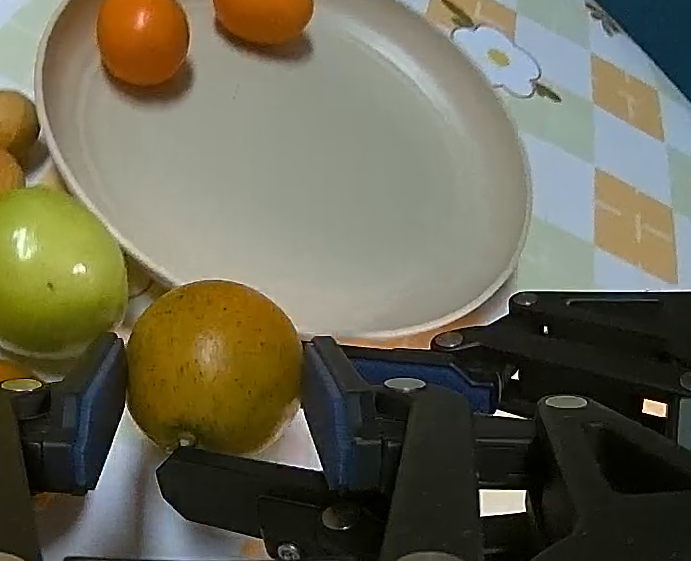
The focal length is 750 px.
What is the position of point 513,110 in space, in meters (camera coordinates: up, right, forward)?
(0.084, 0.087, 0.369)

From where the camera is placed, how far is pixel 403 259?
276 millimetres

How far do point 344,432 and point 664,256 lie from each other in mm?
295

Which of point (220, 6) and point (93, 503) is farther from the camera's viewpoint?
point (220, 6)

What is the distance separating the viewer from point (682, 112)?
17.66 inches

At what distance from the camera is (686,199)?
1.289 ft

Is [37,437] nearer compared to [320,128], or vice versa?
[37,437]

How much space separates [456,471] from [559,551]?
0.066 feet

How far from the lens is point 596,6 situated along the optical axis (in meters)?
0.489

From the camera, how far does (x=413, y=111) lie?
1.056 ft

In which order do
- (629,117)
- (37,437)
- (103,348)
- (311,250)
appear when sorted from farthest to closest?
(629,117), (311,250), (103,348), (37,437)

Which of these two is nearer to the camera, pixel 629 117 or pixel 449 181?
pixel 449 181

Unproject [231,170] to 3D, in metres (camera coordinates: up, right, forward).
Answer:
(0.040, -0.041, 0.268)

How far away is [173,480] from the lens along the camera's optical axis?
149 millimetres

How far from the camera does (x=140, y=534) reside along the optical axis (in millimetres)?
191

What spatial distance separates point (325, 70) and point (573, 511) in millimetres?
269

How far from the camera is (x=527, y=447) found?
104mm

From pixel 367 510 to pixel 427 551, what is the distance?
0.066m

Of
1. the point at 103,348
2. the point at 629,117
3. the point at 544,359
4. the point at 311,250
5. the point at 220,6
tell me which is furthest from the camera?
the point at 629,117

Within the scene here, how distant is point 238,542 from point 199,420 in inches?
2.74

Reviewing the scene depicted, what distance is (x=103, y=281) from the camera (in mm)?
189

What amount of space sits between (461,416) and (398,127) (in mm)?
228

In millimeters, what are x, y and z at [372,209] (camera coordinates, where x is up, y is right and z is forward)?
(27, 10, 285)
